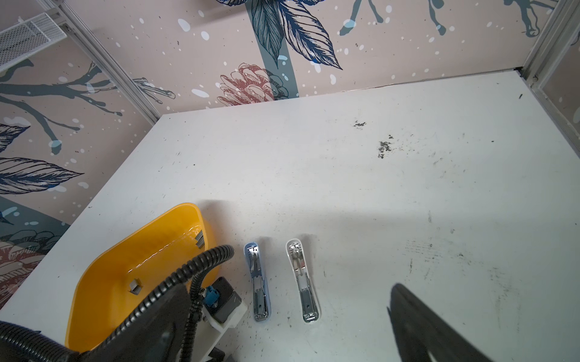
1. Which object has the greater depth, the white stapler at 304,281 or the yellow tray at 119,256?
yellow tray
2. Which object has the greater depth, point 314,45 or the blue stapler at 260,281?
point 314,45
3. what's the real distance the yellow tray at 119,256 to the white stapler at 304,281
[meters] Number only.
0.37
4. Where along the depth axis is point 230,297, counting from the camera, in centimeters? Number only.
23
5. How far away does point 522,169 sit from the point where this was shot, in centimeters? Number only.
33
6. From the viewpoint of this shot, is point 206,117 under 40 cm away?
No
